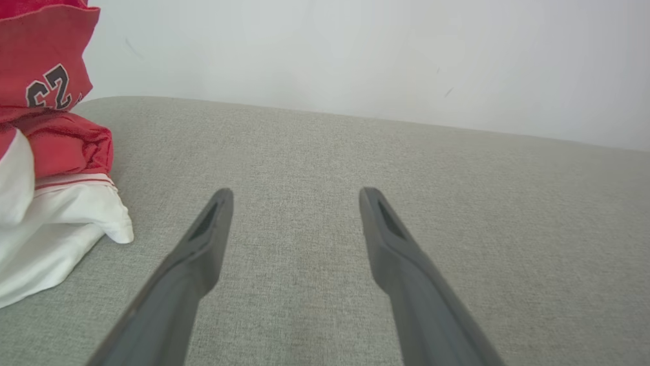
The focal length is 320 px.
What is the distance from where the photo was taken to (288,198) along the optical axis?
27.1cm

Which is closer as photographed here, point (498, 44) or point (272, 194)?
point (272, 194)

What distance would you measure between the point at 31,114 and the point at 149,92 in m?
0.437

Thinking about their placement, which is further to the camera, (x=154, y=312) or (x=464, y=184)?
(x=464, y=184)

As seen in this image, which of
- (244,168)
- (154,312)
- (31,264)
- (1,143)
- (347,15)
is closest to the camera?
(154,312)

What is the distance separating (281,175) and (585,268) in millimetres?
265

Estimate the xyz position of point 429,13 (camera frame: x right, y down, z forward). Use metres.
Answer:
(0.172, -0.282, 0.534)

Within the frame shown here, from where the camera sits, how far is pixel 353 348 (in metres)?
0.186

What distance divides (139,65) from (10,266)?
0.492 meters

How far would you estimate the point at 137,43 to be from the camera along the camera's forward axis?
1.712 feet

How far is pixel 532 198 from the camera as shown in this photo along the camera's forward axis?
32.8 cm

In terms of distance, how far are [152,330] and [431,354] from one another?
57 mm

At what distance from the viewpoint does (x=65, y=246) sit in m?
0.188

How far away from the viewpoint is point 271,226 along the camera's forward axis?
0.799 feet

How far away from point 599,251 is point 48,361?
0.413 meters

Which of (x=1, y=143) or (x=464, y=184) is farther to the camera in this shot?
(x=464, y=184)

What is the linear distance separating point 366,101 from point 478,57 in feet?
0.676

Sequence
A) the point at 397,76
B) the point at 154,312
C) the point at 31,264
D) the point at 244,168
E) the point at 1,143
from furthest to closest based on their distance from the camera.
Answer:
the point at 397,76, the point at 244,168, the point at 31,264, the point at 1,143, the point at 154,312

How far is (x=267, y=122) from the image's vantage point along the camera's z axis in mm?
390

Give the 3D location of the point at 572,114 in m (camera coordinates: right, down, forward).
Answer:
(0.488, -0.135, 0.649)

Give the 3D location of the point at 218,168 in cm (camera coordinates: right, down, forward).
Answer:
(-10.2, -1.4, 29.1)

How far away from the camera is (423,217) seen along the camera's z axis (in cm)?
27.9

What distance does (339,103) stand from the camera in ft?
2.000
